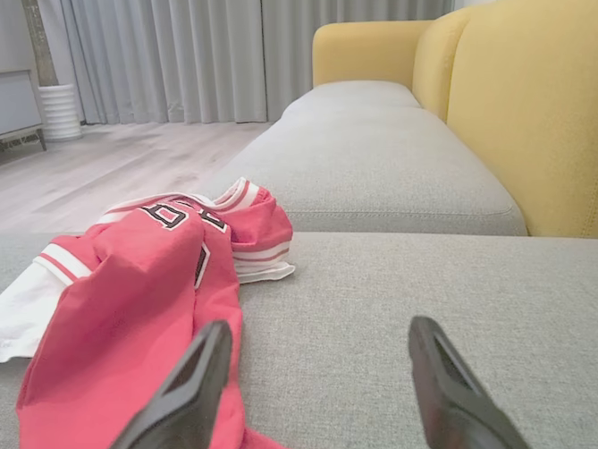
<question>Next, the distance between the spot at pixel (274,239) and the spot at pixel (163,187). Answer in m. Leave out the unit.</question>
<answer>1.866</answer>
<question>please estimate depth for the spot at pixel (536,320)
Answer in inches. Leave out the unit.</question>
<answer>11.7</answer>
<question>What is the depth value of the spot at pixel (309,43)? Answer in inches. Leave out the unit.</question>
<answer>148.6</answer>
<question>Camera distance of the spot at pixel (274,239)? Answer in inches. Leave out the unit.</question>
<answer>14.3</answer>
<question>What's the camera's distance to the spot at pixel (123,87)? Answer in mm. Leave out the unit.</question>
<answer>4046</answer>
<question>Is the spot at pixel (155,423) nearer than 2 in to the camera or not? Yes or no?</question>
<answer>No.</answer>
